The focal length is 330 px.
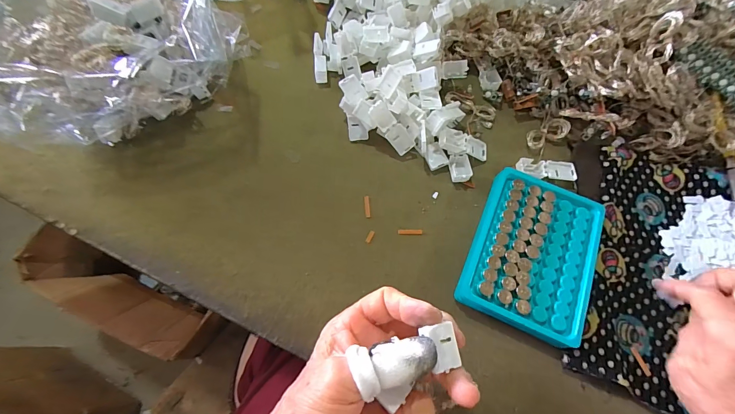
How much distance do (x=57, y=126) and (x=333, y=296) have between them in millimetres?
308

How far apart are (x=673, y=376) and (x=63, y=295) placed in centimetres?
89.4

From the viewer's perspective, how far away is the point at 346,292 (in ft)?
0.939

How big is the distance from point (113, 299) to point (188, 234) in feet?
1.993

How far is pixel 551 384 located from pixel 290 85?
0.376 metres

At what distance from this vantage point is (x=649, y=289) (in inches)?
11.58

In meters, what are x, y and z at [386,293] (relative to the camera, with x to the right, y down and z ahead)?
(0.013, 0.059, 0.227)

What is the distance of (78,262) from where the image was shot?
0.725m

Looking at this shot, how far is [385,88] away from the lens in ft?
1.112

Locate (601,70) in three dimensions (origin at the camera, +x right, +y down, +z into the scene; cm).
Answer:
(23.6, -13.7, 33.6)

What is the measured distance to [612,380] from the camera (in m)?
0.255

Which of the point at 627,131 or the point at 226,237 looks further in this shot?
the point at 627,131

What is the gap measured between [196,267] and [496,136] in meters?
0.322

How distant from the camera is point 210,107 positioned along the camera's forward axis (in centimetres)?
35.3

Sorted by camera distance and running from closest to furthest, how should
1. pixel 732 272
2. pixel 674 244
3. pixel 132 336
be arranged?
pixel 732 272
pixel 674 244
pixel 132 336

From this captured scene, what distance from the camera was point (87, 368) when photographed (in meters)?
0.795

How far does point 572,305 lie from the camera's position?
271 millimetres

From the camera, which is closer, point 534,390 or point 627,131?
point 534,390

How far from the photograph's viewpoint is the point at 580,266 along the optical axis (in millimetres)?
285

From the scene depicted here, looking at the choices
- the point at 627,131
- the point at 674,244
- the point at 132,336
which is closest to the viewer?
the point at 674,244

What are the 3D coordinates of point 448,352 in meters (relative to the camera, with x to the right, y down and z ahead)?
(0.049, 0.087, 0.201)

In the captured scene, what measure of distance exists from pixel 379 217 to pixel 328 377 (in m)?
0.161

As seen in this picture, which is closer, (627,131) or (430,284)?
(430,284)
